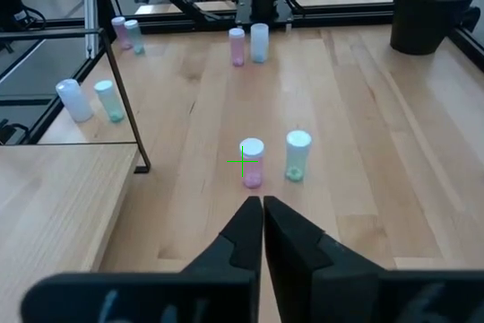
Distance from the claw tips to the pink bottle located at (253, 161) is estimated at 20.9 centimetres.
